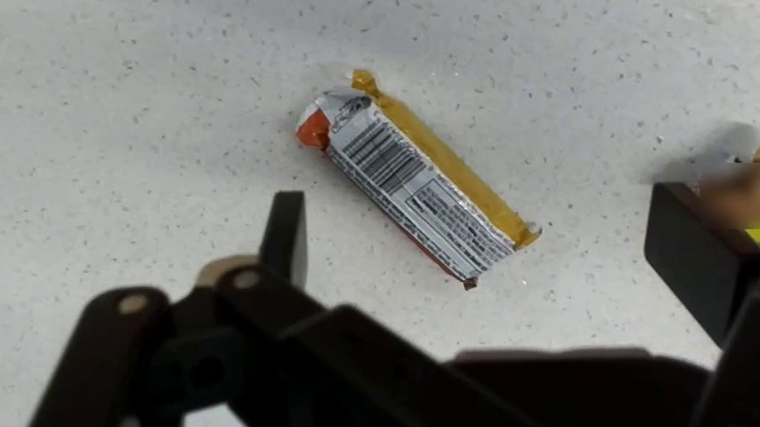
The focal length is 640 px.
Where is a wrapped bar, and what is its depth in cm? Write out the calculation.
Location: (414, 182)
Endpoints: (320, 94), (502, 258)
Apparent span = √((502 - 320)² + (258 - 94)²) = 245 px
Real span ≈ 11.5 cm
Depth = focal length × real span / apparent span = 640 × 11.5 / 245 = 30.0 cm
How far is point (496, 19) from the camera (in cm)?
28.2
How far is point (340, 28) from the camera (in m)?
0.29
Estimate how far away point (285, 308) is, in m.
0.10
